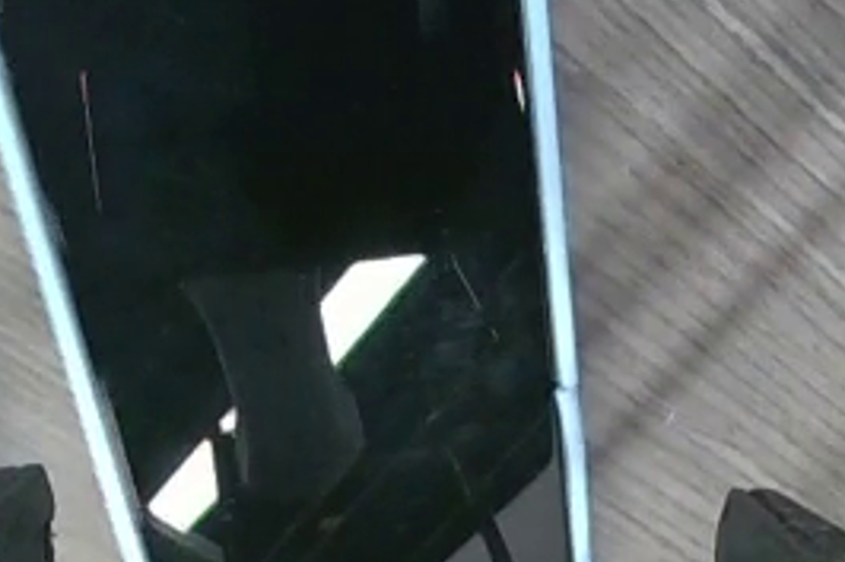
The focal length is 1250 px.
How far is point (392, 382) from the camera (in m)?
0.191
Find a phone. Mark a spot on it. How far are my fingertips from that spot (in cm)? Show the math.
Where the fingertips would meet: at (378, 504), depth ≈ 14.9 cm
Phone: at (265, 77), depth ≈ 16.7 cm
Forward = object depth - fingertip depth = 16.7 - 14.9 = 1.8 cm
Right of the fingertips ≈ -1.6 cm
Down from the fingertips ≈ -5.5 cm
Straight-line distance = sqrt(forward^2 + right^2 + down^2) = sqrt(1.8^2 + (-1.6)^2 + (-5.5)^2) = 6.0 cm
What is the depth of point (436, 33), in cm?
16.7
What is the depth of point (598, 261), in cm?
19.7
